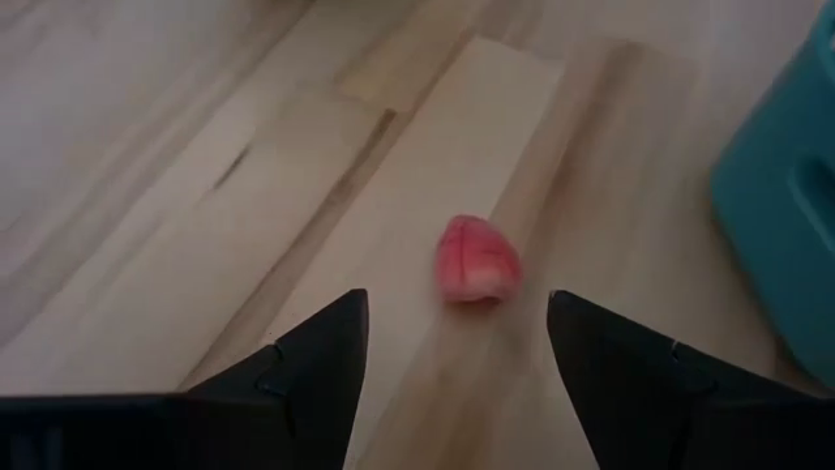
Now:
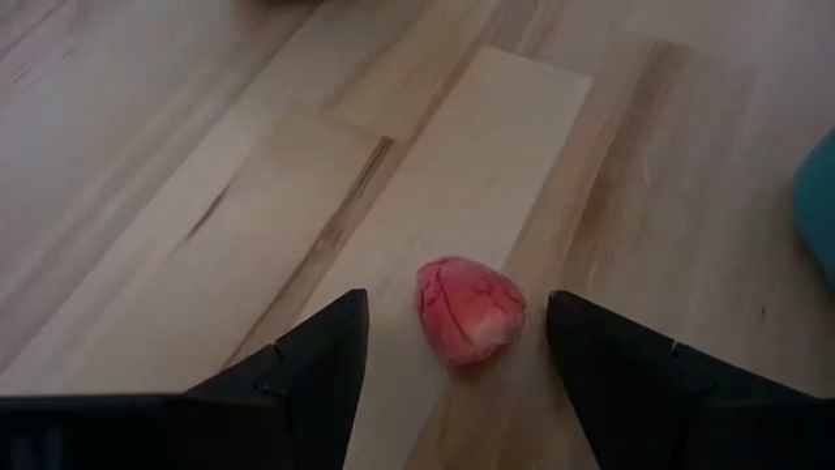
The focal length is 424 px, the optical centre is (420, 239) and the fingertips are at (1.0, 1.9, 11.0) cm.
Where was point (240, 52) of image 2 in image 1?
[247, 38]
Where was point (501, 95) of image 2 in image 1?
[489, 78]
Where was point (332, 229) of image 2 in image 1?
[343, 184]
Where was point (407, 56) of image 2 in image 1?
[407, 41]
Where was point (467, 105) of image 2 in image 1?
[460, 85]
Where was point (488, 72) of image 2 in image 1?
[479, 58]
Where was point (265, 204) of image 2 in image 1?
[281, 164]
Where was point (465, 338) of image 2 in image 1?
[462, 278]
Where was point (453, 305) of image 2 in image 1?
[465, 250]
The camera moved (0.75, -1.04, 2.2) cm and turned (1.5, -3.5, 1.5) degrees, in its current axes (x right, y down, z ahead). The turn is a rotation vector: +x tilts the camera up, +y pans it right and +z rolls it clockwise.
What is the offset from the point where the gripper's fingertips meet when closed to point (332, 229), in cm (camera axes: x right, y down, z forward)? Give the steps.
Match in image 1: (343, 184)
Lens distortion: small
Without the rotation = (343, 184) rotated by (-1.5, 3.5, -1.5) degrees = (368, 197)
Parallax in x = 368 - 332 = 36 px
Pixels from centre = 368 - 420 = -52 px
Depth = (focal length × move right - pixels from centre × move ahead) / parallax = (424 × 0.75 - (-52) × 2.2) / 36 = (318 - (-114.4)) / 36 = 432.4 / 36 = 12.0 cm
Right of the camera = (x - centre x) × depth / focal length = (332 - 420) × 12.0 / 424 = -2.5 cm
Down from the camera = (y - centre y) × depth / focal length = (229 - 239) × 12.0 / 424 = -0.3 cm
Offset = (right, down, depth) - fingertips = (-2.5, -0.3, 12.0) - (1.0, 1.9, 11.0) = (-3.5, -2.2, 1.0) cm
Between the fingers? no
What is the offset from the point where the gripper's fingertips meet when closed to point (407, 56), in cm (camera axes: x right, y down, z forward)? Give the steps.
Match in image 1: (407, 41)
Lens distortion: small
Without the rotation = (407, 41) rotated by (-1.5, 3.5, -1.5) degrees = (428, 54)
Parallax in x = 428 - 407 = 21 px
Pixels from centre = 428 - 420 = 8 px
Depth = (focal length × move right - pixels from centre × move ahead) / parallax = (424 × 0.75 - 8 × 2.2) / 21 = (318 - 17.6) / 21 = 300.4 / 21 = 14.3 cm
Right of the camera = (x - centre x) × depth / focal length = (407 - 420) × 14.3 / 424 = -0.4 cm
Down from the camera = (y - centre y) × depth / focal length = (56 - 239) × 14.3 / 424 = -6.2 cm
Offset = (right, down, depth) - fingertips = (-0.4, -6.2, 14.3) - (1.0, 1.9, 11.0) = (-1.4, -8.1, 3.3) cm
Between the fingers? no
